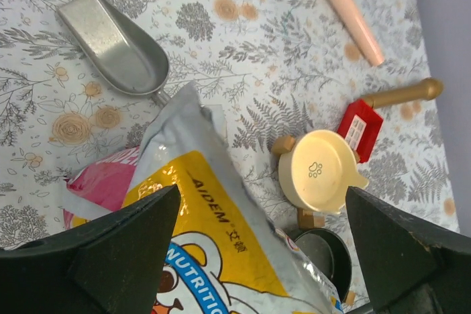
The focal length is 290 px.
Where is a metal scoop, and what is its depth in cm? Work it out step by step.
Pixel: (127, 55)
Edges: (98, 70), (139, 28)
Apparent span = √((139 − 98)² + (70 − 28)²) = 59 px
Real span ≈ 7.5 cm
Distance from the camera = focal length × real span / apparent span = 290 × 7.5 / 59 = 36.9 cm
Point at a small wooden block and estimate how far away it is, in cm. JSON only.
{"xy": [282, 145], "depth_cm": 42.7}
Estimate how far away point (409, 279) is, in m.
0.086
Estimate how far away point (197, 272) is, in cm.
19.5
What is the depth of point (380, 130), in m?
0.582
